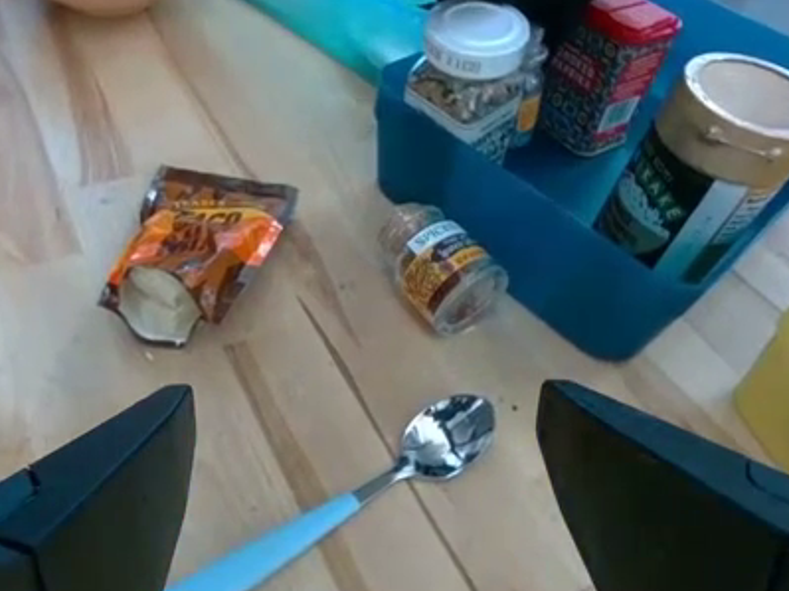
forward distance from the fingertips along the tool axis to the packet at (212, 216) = 22.7 centimetres.
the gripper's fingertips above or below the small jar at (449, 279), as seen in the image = Below.
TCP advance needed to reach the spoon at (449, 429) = 12.8 centimetres.
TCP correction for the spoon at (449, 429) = 4.0 centimetres right, 8.1 centimetres down.
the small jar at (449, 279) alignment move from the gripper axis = 4.5 centimetres right, 3.2 centimetres down.
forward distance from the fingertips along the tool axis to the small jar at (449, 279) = 17.2 centimetres.
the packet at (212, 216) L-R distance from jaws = 6.6 centimetres left.
